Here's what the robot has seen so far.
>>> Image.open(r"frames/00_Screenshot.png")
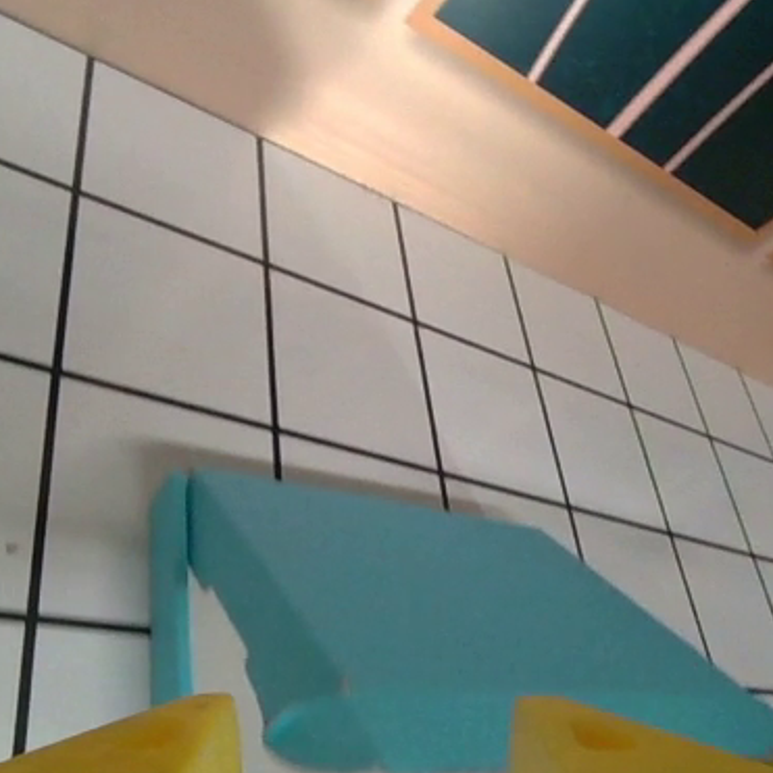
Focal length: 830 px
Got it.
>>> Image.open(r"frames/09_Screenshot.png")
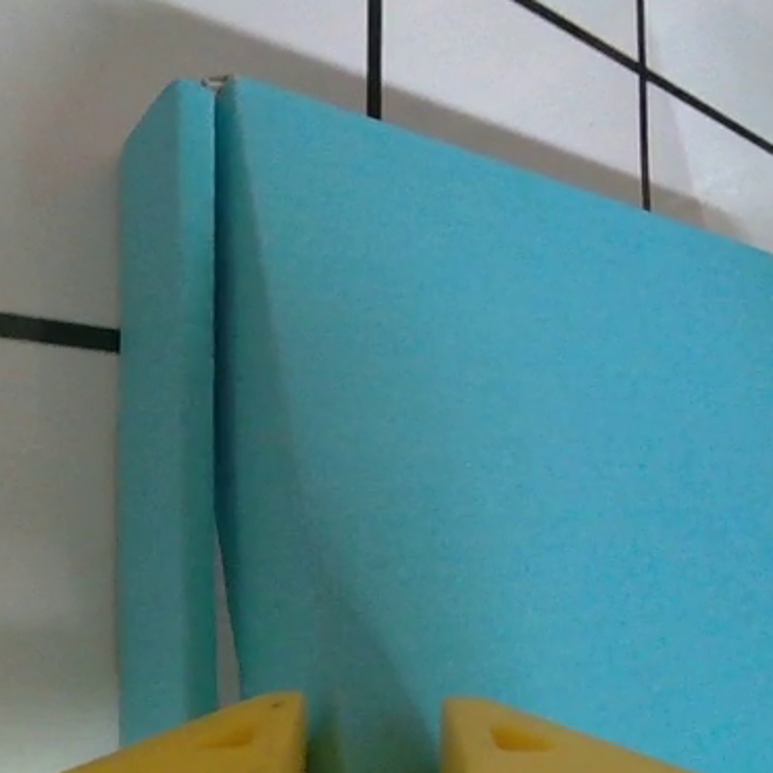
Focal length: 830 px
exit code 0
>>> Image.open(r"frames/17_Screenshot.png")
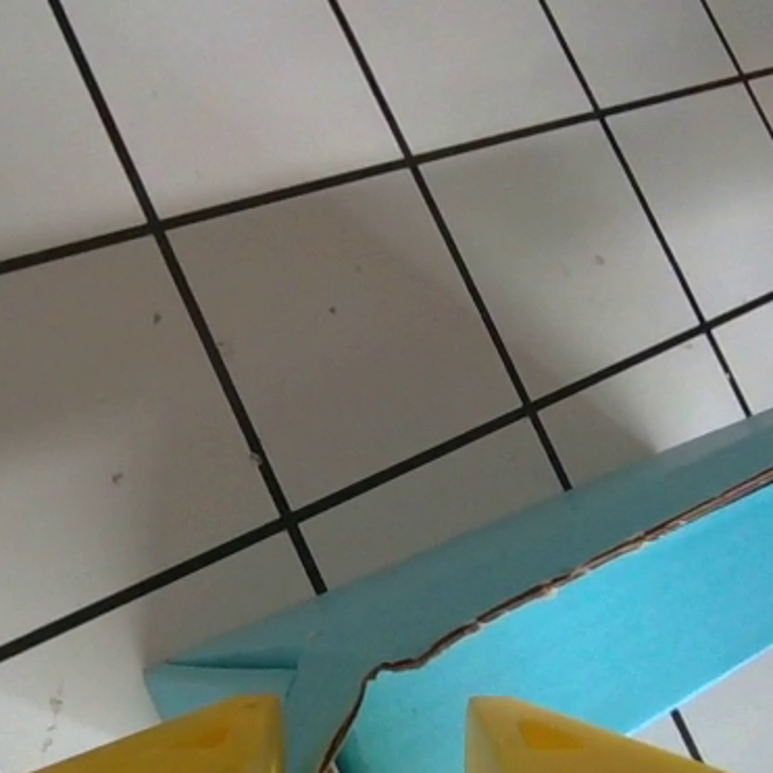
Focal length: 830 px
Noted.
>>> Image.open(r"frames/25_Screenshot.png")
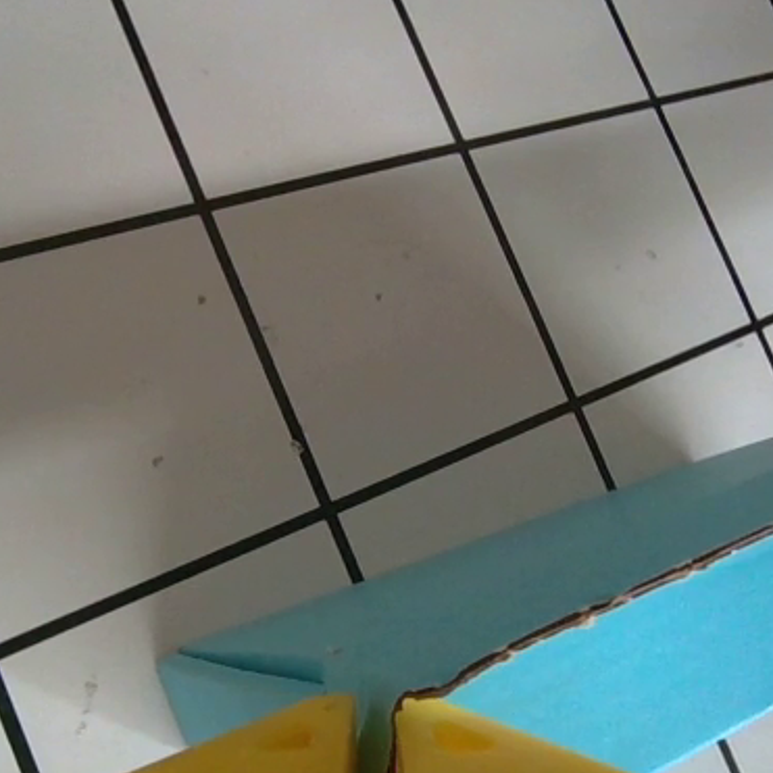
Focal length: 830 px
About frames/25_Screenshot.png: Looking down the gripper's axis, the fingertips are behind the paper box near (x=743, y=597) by 3.4 cm.
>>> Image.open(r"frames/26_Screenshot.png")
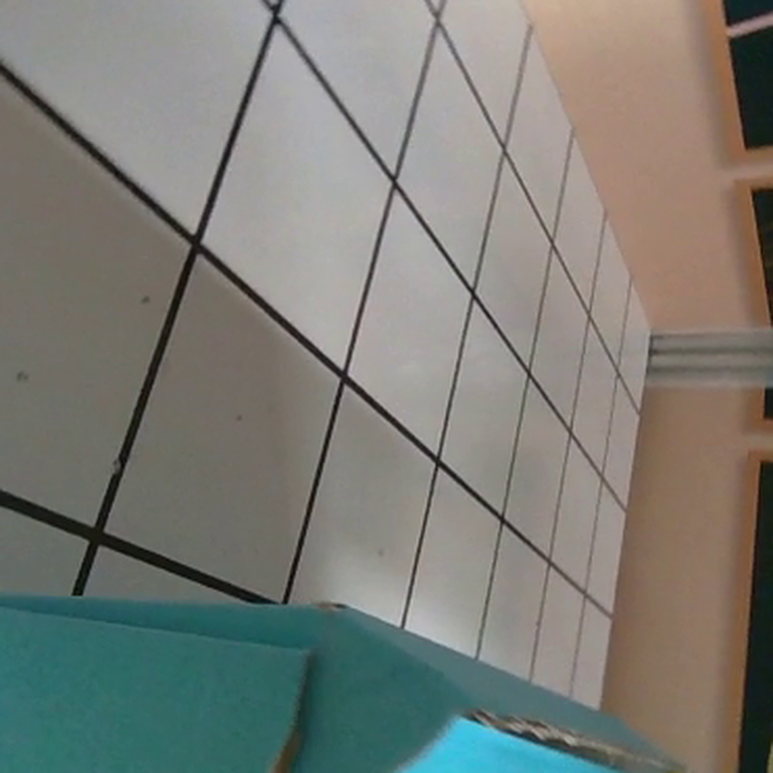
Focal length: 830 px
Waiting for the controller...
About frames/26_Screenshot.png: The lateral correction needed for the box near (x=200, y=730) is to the left.
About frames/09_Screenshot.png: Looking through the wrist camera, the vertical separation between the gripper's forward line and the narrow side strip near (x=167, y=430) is 2.2 cm up.
